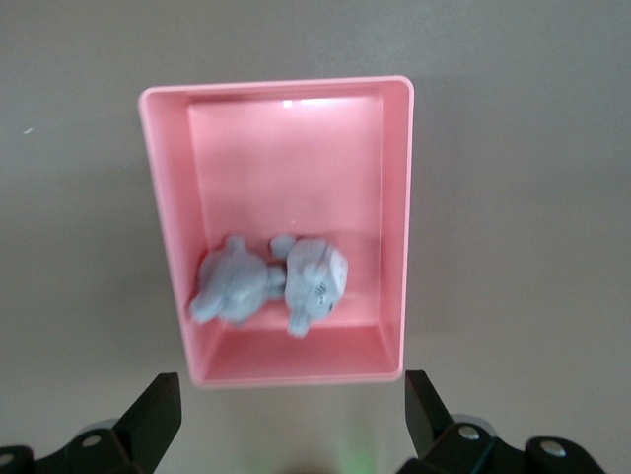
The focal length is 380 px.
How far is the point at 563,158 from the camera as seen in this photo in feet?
1.470

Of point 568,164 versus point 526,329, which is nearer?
point 568,164

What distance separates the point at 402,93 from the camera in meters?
0.347

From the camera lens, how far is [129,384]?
1.829 feet

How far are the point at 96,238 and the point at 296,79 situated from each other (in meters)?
0.315

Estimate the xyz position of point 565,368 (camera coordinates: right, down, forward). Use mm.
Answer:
(364, 191, 555)

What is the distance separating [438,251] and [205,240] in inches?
11.65

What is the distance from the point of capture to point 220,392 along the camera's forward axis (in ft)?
1.849

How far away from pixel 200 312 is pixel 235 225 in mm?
117

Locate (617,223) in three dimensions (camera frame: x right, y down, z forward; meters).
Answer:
(0.379, -0.019, 0.477)

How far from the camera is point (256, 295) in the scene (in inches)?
17.47

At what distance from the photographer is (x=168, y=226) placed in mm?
378

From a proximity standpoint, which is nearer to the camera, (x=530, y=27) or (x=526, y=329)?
(x=530, y=27)

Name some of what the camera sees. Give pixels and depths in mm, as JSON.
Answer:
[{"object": "pink bin", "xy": [276, 87], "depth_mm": 338}, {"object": "grey plush toy", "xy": [272, 280], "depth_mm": 458}]

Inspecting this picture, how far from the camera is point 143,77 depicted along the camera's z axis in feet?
1.355

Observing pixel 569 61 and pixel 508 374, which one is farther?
pixel 508 374

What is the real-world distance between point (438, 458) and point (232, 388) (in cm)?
52.3

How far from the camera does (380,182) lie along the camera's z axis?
45.5 cm
